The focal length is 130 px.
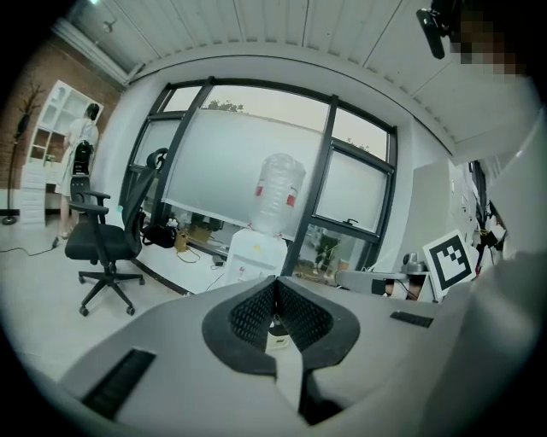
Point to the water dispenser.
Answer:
(257,255)

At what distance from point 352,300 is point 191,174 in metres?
1.670

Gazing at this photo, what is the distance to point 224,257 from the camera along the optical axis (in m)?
1.258

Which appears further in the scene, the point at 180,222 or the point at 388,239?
the point at 180,222

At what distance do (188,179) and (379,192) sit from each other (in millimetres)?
2224

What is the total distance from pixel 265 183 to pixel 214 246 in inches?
43.07

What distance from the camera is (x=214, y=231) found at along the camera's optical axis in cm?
140.7

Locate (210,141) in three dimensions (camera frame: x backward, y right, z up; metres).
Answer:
(-1.278, -0.727, 0.869)

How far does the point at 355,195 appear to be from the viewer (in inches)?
49.47

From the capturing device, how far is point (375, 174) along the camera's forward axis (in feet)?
4.052

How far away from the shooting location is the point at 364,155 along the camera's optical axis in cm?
117.5

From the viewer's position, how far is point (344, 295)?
2.88 inches

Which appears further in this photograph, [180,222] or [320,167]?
[180,222]

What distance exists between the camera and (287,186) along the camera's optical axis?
684 millimetres

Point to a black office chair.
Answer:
[103,243]

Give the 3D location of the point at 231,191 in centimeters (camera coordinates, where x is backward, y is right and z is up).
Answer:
(-129.2, -44.3, 26.0)

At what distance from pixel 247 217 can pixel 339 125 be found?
152.9 centimetres

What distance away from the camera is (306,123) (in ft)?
4.103
